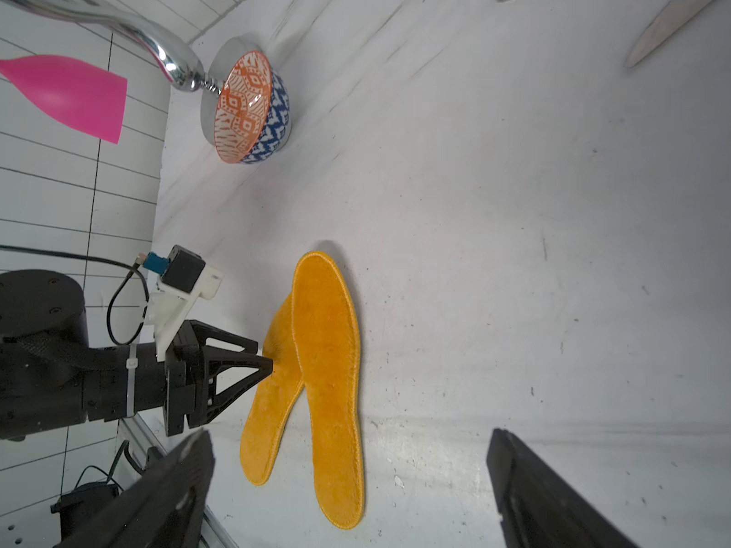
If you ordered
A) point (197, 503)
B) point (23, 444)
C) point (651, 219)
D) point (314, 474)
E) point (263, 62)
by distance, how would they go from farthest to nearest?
point (23, 444)
point (263, 62)
point (314, 474)
point (651, 219)
point (197, 503)

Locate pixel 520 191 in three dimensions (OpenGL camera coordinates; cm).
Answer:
(10.5, 5.2, -21.5)

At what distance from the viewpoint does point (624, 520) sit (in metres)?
0.172

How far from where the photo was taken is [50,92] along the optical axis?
0.353m

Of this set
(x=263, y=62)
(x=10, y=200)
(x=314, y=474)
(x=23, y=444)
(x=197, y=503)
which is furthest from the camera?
(x=23, y=444)

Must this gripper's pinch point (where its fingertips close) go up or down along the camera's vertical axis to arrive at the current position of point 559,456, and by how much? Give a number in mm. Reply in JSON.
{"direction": "down", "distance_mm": 52}

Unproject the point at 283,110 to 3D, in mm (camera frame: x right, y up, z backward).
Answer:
(-90, 165, -329)

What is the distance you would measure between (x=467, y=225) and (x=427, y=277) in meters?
0.048

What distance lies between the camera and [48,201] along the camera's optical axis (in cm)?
55.8

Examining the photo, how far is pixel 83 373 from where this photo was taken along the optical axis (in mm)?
235

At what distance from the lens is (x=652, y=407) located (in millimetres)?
169

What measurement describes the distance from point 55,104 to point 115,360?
337 millimetres

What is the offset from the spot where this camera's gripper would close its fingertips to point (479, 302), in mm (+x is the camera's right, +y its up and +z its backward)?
(85, 31, -130)

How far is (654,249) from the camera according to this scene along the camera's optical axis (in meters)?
0.173

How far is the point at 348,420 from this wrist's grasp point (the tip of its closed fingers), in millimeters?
198

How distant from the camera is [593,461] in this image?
18.1cm

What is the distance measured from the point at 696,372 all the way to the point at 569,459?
77 millimetres

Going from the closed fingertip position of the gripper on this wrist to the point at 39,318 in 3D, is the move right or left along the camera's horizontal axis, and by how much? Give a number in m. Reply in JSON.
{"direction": "left", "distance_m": 0.216}

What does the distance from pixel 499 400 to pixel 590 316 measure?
75 mm

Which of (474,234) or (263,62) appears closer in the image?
(474,234)

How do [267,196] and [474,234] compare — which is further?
[267,196]

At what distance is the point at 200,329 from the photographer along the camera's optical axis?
0.296m

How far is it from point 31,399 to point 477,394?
0.324 meters

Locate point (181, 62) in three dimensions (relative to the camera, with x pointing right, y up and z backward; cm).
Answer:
(-24.0, 25.7, -38.8)

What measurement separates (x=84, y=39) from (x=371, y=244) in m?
0.744

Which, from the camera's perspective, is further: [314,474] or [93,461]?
[93,461]

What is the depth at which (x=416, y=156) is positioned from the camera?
26.5 centimetres
